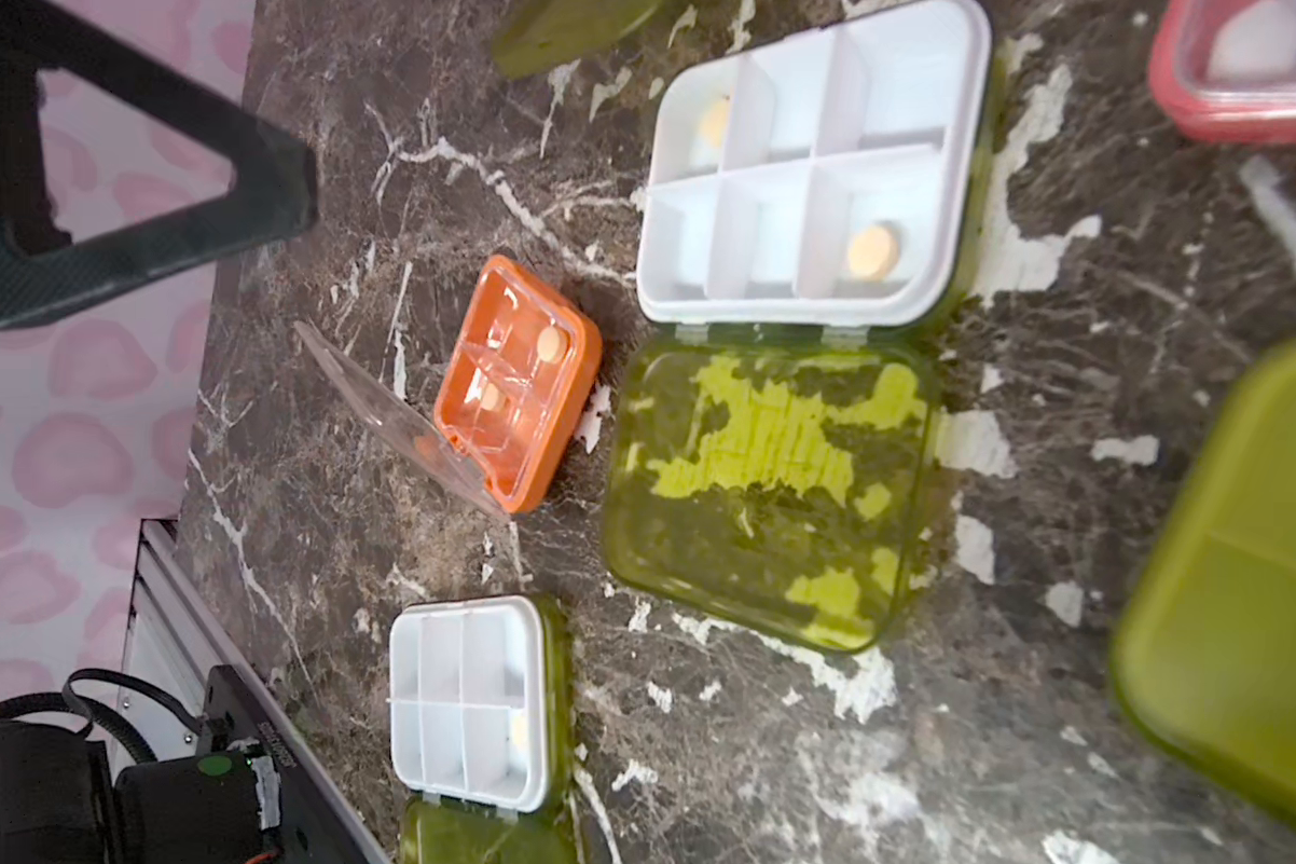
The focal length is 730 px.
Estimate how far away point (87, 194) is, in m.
0.508
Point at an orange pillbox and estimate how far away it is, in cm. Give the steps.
Position in the image: (513, 386)
Endpoints: (483, 484), (551, 287)
Size in the image = √((551 - 483)² + (484 - 287)²) = 208 px
Real size ≈ 6.8 cm
Distance = focal length × real size / size in the image = 730 × 6.8 / 208 = 23.9 cm
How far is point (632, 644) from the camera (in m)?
0.229
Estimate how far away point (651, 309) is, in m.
0.212
